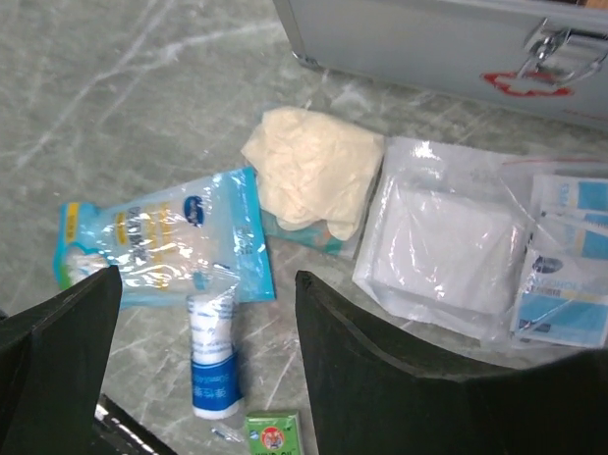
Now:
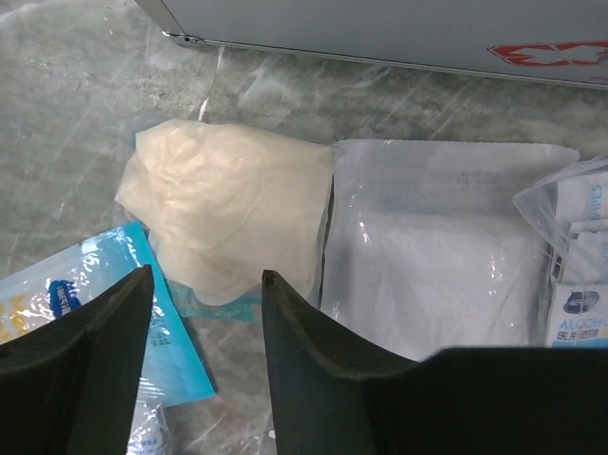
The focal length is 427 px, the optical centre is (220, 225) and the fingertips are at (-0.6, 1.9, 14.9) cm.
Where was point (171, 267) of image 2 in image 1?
[266, 199]
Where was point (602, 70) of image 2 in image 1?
[563, 101]
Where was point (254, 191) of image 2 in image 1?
[329, 156]
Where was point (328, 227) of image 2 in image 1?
[375, 191]
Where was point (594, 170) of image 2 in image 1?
[563, 171]
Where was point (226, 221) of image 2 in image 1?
[307, 173]
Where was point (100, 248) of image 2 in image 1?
[223, 180]
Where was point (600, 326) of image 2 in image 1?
[562, 288]
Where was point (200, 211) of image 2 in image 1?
[293, 163]
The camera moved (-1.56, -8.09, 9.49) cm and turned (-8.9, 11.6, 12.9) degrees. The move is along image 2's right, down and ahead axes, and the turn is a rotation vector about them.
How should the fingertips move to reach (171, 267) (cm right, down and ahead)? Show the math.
Same point in image 1: (266, 199)
Lens distortion: small
With the camera's turn undone = (266, 199) rotated by (8.9, -11.6, -12.9) degrees = (165, 131)
Parallax in y = 131 - 267 = -136 px
Pixels from centre = 131 - 225 = -94 px
Depth = (focal length * move down - pixels from centre * move ahead) / parallax = (427 * (-8.09) - (-94) * 9.49) / (-136) = (-3454.43 - (-892.06)) / (-136) = -2562.37 / (-136) = 18.8 cm
Right of the camera = (x - centre x) * depth / focal length = (171 - 220) * 18.8 / 427 = -2.2 cm
Down from the camera = (y - centre y) * depth / focal length = (267 - 225) * 18.8 / 427 = 1.8 cm
Offset = (right, down, depth) - fingertips = (-2.2, 1.8, 18.8) - (-0.6, 1.9, 14.9) = (-1.6, -0.1, 3.9) cm
Would closing now pinch that exact spot? no
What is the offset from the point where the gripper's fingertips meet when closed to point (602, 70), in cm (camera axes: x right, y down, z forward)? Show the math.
Same point in image 1: (563, 101)
Lens distortion: small
With the camera's turn undone = (563, 101) rotated by (8.9, -11.6, -12.9) degrees = (417, -16)
Parallax in x = 417 - 602 = -185 px
Pixels from centre = 417 - 220 = 197 px
Depth = (focal length * move right - pixels from centre * move ahead) / parallax = (427 * (-1.56) - 197 * 9.49) / (-185) = (-666.12 - 1869.53) / (-185) = -2535.65 / (-185) = 13.7 cm
Right of the camera: about 12.4 cm
Down from the camera: about -5.1 cm
Offset = (right, down, depth) - fingertips = (12.4, -5.1, 13.7) - (-0.6, 1.9, 14.9) = (13.0, -7.0, -1.2) cm
Would closing now pinch that exact spot? no
